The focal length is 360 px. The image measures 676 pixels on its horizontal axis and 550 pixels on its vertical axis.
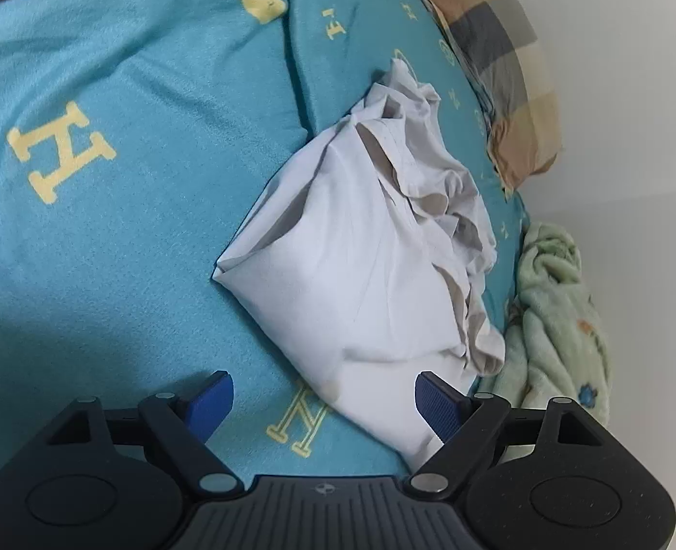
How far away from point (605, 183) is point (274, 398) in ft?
5.232

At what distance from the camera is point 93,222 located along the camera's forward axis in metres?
0.132

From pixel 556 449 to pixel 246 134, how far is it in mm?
219

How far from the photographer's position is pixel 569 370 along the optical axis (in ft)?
1.771

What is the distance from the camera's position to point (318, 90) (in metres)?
0.281

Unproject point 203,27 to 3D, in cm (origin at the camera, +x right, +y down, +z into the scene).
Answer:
(-8.6, -16.5, 18.5)

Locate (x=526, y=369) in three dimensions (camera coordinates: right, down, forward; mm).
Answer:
(331, 159, 553)

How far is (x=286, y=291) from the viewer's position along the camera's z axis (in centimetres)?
17.5

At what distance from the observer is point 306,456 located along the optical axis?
215mm

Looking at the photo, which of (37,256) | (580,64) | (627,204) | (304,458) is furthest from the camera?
(627,204)

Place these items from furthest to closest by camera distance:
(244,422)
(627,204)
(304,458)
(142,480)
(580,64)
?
(627,204) → (580,64) → (304,458) → (244,422) → (142,480)

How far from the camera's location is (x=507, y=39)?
0.800 meters

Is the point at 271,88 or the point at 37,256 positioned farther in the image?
the point at 271,88

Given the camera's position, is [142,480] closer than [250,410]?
Yes

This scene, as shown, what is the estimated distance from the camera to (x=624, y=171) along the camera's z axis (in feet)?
3.606

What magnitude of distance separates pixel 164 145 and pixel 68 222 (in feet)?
0.218

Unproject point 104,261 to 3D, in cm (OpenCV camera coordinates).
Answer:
(-10.2, -0.7, 13.5)

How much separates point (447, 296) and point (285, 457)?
0.185 m

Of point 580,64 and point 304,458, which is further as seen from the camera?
point 580,64

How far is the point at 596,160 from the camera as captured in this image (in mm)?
1132

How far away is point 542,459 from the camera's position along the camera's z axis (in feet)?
0.200

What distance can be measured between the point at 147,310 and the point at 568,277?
98.0 cm

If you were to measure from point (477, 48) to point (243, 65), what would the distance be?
0.868 m
